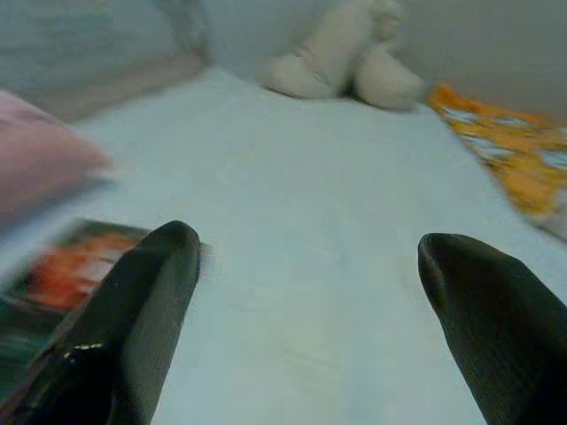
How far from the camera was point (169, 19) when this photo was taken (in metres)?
1.045

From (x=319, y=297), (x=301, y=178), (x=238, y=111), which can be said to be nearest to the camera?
(x=319, y=297)

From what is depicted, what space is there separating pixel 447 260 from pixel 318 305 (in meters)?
0.267

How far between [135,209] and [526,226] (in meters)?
0.546

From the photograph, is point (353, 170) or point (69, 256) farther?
point (353, 170)

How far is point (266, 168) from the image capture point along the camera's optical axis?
1.991 feet

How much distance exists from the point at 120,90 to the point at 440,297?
94.5 centimetres

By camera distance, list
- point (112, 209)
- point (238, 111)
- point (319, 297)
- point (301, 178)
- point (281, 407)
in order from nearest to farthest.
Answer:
point (281, 407), point (319, 297), point (112, 209), point (301, 178), point (238, 111)

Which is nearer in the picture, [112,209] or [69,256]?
[69,256]

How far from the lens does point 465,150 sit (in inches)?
31.94

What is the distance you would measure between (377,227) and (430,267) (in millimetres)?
392

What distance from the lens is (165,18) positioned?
1.018m

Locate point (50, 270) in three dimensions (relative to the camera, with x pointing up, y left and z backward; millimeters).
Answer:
(-56, 216, -339)

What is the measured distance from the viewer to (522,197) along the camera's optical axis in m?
0.602

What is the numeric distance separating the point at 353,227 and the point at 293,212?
8.3cm

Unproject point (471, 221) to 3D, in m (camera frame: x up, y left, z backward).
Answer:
(-0.016, -0.275, -0.526)

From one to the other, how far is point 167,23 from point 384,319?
1035mm

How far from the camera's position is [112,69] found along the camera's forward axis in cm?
85.5

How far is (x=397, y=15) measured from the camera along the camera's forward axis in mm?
1011

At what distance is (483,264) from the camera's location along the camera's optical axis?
0.255ft

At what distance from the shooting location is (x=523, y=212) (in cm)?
56.5

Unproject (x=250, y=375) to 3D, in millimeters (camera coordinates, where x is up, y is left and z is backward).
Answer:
(-125, 24, -276)

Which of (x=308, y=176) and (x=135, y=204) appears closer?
(x=135, y=204)
